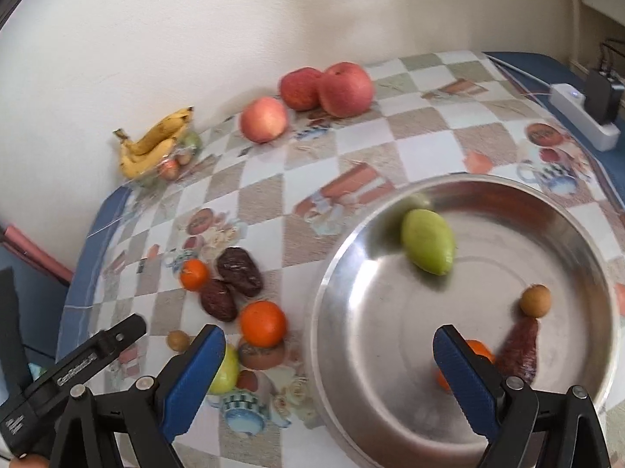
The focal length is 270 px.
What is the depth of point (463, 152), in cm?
23.4
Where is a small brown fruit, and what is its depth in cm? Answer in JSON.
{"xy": [535, 300], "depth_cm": 13.8}
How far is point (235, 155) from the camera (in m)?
0.385
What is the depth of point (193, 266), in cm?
26.1
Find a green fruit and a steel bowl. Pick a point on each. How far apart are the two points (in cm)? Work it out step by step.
Green fruit: at (427, 247), depth ~ 17.8 cm
Steel bowl: at (415, 454), depth ~ 13.0 cm
Difference in the image plane ~ 13.6 cm
Depth difference = 17.8 - 13.0 = 4.8 cm
Total distance = sqrt(difference in the image plane**2 + depth difference**2) = sqrt(13.6**2 + 4.8**2) = 14.4 cm
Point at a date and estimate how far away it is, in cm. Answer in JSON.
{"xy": [519, 352], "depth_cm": 12.6}
